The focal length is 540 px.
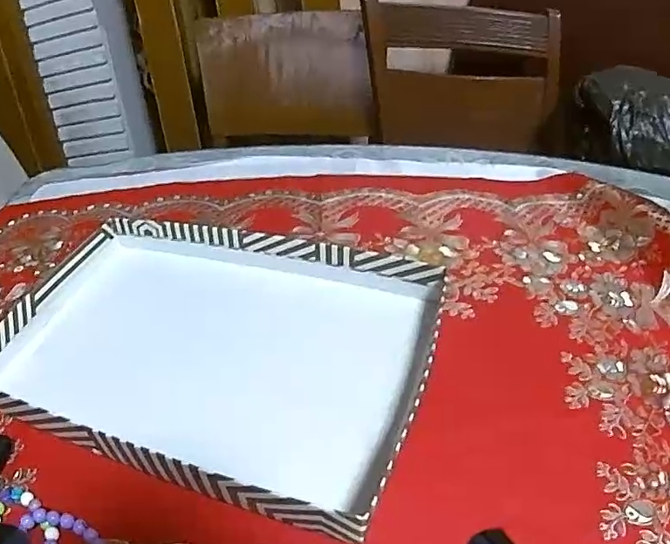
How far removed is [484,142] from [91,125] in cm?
89.9

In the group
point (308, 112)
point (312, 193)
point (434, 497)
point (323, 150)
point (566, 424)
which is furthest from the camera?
point (308, 112)

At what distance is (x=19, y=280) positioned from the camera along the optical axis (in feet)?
1.62

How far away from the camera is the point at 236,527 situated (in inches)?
11.05

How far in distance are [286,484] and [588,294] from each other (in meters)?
0.33

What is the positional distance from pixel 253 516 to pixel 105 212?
1.454 feet

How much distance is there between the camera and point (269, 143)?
115.4cm

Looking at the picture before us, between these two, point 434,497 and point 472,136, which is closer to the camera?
point 434,497

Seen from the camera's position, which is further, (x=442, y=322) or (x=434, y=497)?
(x=442, y=322)

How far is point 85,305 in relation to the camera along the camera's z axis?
0.45 meters

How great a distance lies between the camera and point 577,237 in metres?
0.54

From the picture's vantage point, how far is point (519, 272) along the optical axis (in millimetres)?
483

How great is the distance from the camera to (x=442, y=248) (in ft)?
1.68

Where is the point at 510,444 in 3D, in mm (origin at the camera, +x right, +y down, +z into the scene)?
(120, 108, 329)

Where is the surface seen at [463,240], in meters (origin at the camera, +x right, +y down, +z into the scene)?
(0.129, -0.035, 0.525)

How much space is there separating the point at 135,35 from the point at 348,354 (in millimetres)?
1179

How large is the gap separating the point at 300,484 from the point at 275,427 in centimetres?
4.8

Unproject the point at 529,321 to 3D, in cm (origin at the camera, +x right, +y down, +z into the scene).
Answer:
(16.4, 3.5, 42.8)

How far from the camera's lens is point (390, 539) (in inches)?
10.86

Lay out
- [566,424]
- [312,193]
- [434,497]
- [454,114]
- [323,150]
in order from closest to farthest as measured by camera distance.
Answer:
[434,497]
[566,424]
[312,193]
[323,150]
[454,114]

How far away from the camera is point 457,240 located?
1.724 ft

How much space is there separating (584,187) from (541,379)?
314 millimetres

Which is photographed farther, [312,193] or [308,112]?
[308,112]
